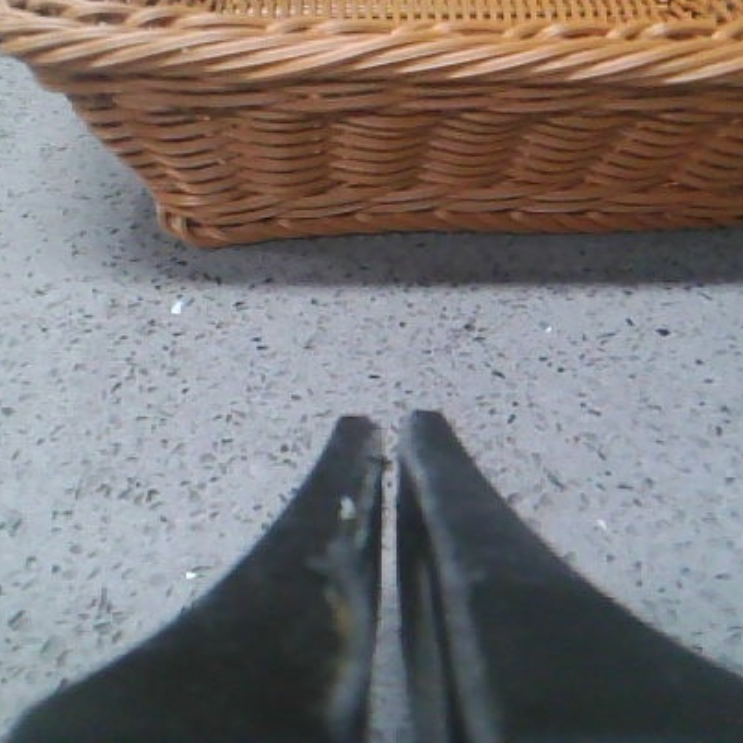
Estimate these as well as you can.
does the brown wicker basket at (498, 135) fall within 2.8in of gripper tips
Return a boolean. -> False
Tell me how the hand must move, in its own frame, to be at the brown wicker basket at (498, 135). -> Right: 1.0in, up: 1.1in, forward: 4.1in
